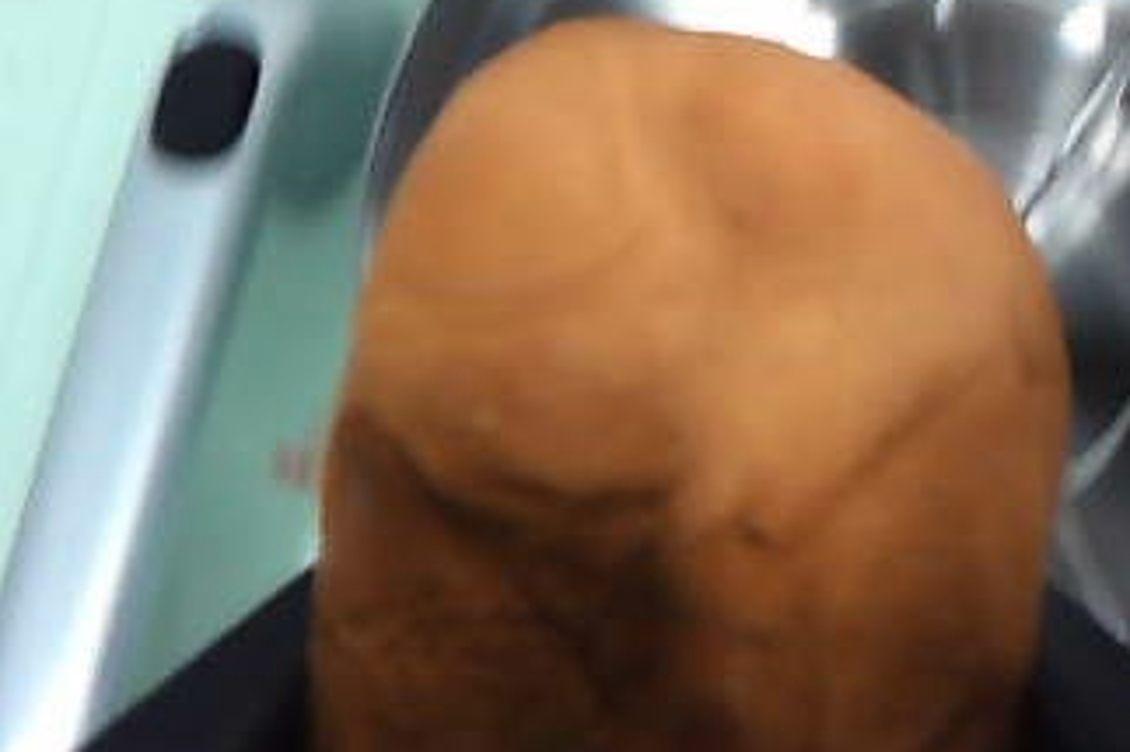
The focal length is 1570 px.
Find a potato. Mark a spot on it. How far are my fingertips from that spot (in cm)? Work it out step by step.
Where the fingertips would meet: at (653, 600), depth ≈ 12.3 cm
Potato: at (701, 508), depth ≈ 8.8 cm
Ahead = object depth - fingertip depth = 8.8 - 12.3 = -3.5 cm
Right of the fingertips ≈ 0.2 cm
Down from the fingertips ≈ -1.4 cm
Total distance = sqrt(ahead^2 + right^2 + down^2) = sqrt((-3.5)^2 + 0.2^2 + (-1.4)^2) = 3.8 cm
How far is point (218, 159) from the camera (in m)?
0.238
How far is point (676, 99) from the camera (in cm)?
10.1
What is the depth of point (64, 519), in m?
0.234
